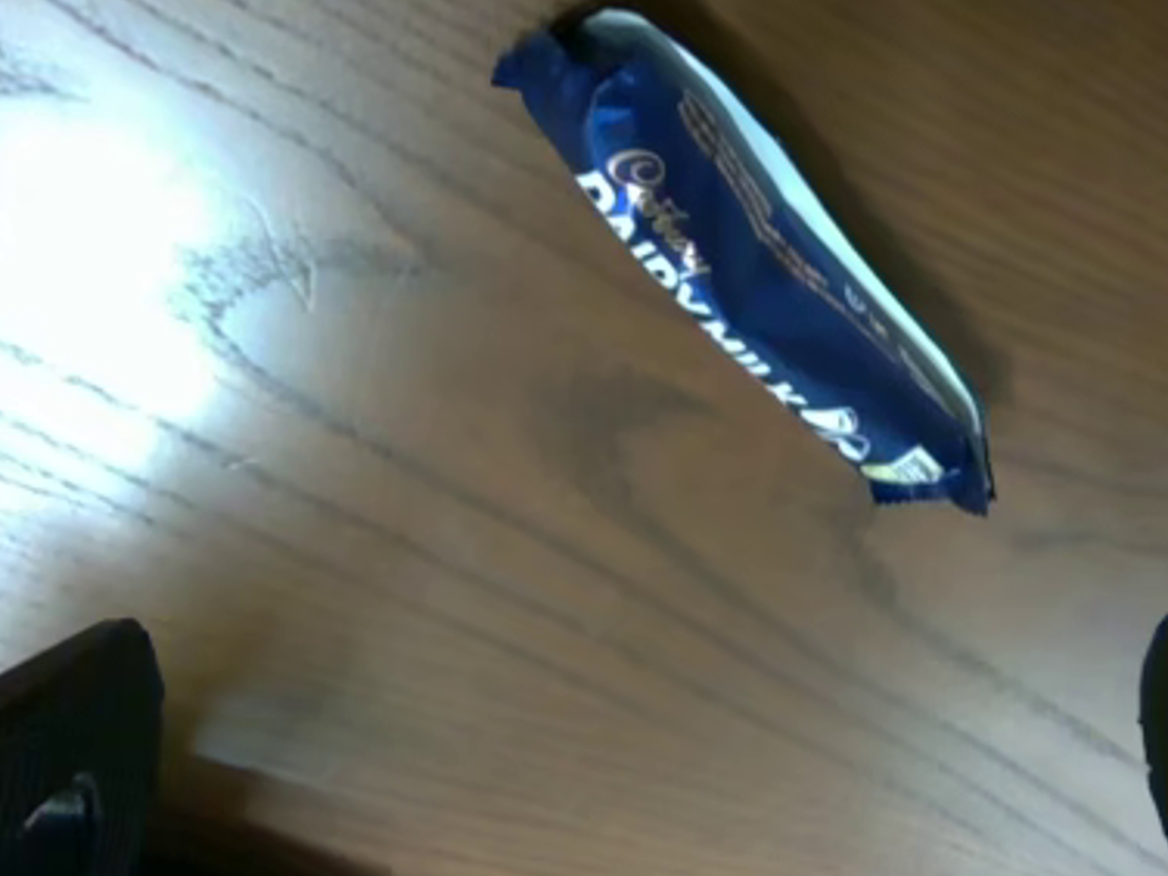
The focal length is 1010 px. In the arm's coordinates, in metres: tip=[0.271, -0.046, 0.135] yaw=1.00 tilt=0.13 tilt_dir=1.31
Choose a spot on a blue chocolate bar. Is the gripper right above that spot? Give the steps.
Blue chocolate bar: at (743, 250)
Where the gripper would land: (557, 231)
Offset right in the image ≈ 0.039 m
Offset up in the image ≈ 0.002 m
Image right, in the arm's axes = (cos(yaw), sin(yaw)) = (cos(1.00), sin(1.00)) = (0.540, 0.841)
Image up, in the arm's axes = (-sin(yaw), cos(yaw)) = (-0.841, 0.540)
Move = offset right · image right + offset up · image up = 0.039 · (0.540, 0.841) + 0.002 · (-0.841, 0.540) = (0.019, 0.034) m
New position = tip + move = (0.271, -0.046) + (0.019, 0.034) = (0.290, -0.012) m
Length of the move = √(0.019² + 0.034²) = 0.039 m
Lined up (within 0.02 m)? 0.039 ≥ 0.02, so no
